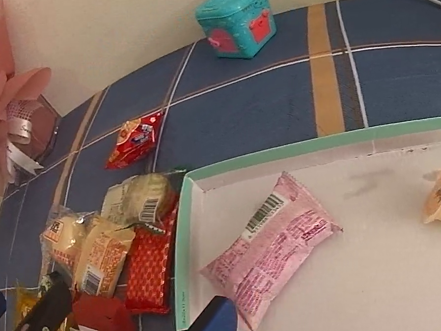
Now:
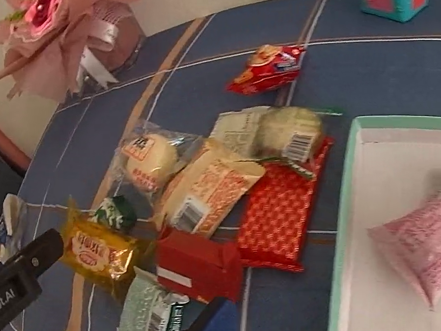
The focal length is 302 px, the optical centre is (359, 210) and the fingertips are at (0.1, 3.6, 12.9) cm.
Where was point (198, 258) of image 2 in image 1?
[97, 314]
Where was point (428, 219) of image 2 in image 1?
[229, 256]
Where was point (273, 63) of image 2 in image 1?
[131, 138]
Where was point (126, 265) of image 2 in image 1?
[65, 327]
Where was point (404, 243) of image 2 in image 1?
[218, 280]
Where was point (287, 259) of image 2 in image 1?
[156, 304]
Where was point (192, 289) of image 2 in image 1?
out of view
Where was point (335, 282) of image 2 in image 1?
[180, 320]
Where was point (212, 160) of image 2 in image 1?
[98, 233]
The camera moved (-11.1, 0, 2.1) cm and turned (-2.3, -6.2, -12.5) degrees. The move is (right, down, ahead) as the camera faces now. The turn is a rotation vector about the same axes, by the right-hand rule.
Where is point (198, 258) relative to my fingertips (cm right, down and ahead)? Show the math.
In image 1: (97, 314)
Lens distortion: too large to triangulate
Depth ≈ 17.8 cm
Right of the camera ≈ -10.7 cm
Down from the camera ≈ 3.1 cm
Offset = (right, down, depth) - fingertips = (-10.7, 3.1, 17.8) - (0.1, 3.6, 12.9) = (-10.8, -0.5, 4.9) cm
Between the fingers? no
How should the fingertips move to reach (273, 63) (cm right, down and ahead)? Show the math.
In image 1: (131, 138)
Lens distortion: too large to triangulate
Depth ≈ 24.3 cm
Right of the camera ≈ -7.8 cm
Down from the camera ≈ -13.3 cm
Offset = (right, down, depth) - fingertips = (-7.8, -13.3, 24.3) - (0.1, 3.6, 12.9) = (-7.9, -16.9, 11.4) cm
Between the fingers? no
